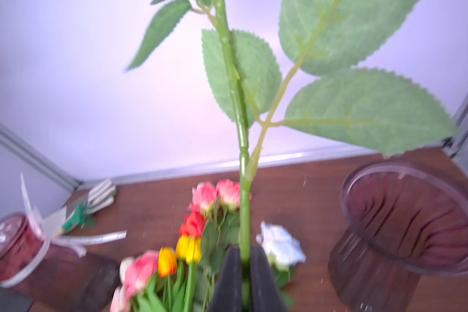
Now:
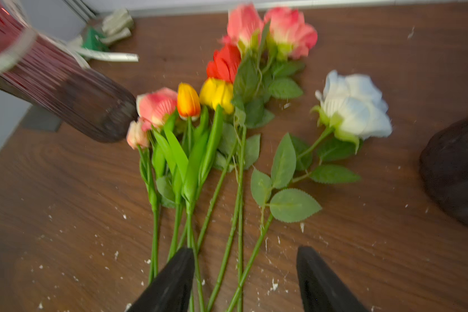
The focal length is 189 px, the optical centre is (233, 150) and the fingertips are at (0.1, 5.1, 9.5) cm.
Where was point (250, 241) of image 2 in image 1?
out of view
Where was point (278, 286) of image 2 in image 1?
out of view
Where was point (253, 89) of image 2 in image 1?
[215, 242]
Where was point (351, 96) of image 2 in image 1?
[275, 239]
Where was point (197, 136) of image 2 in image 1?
[176, 291]
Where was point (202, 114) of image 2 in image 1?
[178, 268]
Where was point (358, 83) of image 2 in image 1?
[277, 231]
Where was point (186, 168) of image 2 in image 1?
out of view
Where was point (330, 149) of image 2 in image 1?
[276, 278]
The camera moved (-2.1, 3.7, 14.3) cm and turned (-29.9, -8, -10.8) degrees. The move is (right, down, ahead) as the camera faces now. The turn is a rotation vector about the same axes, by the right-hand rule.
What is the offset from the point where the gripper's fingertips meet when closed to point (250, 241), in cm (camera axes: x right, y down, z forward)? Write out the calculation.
Same point in image 1: out of view, so can't triangulate
Estimated depth ≈ 23.7 cm
Right of the camera ≈ 2.1 cm
Down from the camera ≈ 10.7 cm
Offset = (right, down, depth) − fingertips = (2.1, 10.7, 23.7) − (0.1, 5.1, 9.5) = (2.0, 5.6, 14.2) cm
Between the fingers? no
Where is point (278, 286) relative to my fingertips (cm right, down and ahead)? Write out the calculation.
Same point in image 1: out of view, so can't triangulate
Estimated depth ≈ 21.1 cm
Right of the camera ≈ 5.1 cm
Down from the camera ≈ 14.2 cm
Offset = (right, down, depth) − fingertips = (5.1, 14.2, 21.1) − (0.1, 5.1, 9.5) = (5.0, 9.1, 11.6) cm
Between the fingers? no
